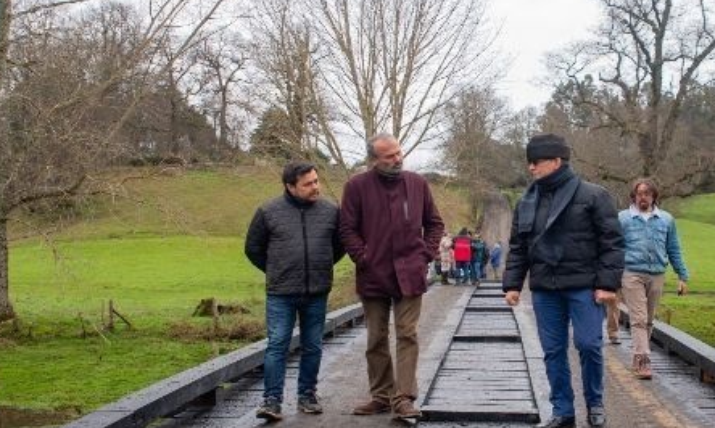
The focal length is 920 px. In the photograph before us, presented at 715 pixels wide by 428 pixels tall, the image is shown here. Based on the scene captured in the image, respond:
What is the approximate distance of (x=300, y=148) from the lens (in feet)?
87.4

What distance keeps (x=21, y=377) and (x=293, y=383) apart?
736 cm

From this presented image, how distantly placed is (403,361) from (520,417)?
924 millimetres

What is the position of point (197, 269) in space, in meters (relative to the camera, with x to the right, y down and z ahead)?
(-6.61, 2.33, 39.62)

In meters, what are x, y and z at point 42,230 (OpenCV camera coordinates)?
(-5.15, 0.28, 15.95)

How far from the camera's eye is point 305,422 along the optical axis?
654cm

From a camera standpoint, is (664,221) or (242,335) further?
(242,335)

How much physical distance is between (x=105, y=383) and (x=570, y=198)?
9.33 meters

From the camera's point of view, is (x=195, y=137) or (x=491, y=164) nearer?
(x=491, y=164)

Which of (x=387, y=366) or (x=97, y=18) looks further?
(x=97, y=18)

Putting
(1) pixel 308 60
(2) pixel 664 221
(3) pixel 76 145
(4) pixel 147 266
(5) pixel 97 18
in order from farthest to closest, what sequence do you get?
(4) pixel 147 266, (1) pixel 308 60, (5) pixel 97 18, (3) pixel 76 145, (2) pixel 664 221

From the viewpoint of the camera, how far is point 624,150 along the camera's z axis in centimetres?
4882

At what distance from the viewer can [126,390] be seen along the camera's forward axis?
13.0m

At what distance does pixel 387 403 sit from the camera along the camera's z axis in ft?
22.3

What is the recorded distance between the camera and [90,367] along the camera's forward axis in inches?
591

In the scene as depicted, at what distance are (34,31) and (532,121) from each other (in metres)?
62.4

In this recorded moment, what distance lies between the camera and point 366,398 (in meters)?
7.59

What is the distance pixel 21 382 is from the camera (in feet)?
46.0

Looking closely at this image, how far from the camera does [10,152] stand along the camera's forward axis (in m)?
16.1

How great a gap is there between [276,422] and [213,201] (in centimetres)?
5816

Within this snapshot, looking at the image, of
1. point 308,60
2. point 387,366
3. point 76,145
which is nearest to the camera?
point 387,366

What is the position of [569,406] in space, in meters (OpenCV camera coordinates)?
(1.41, 1.29, 6.03)

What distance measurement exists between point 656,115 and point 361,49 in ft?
37.8
